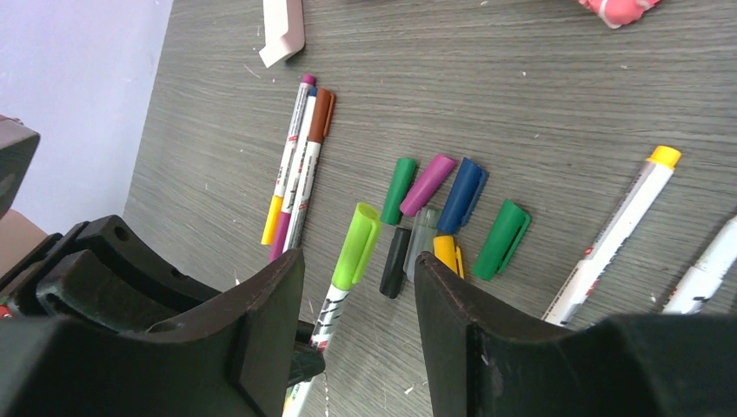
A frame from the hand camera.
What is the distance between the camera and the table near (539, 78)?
About 190 mm from the camera.
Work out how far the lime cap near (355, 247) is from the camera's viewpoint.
Its depth is about 169 mm.
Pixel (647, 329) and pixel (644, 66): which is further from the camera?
The farther one is pixel (644, 66).
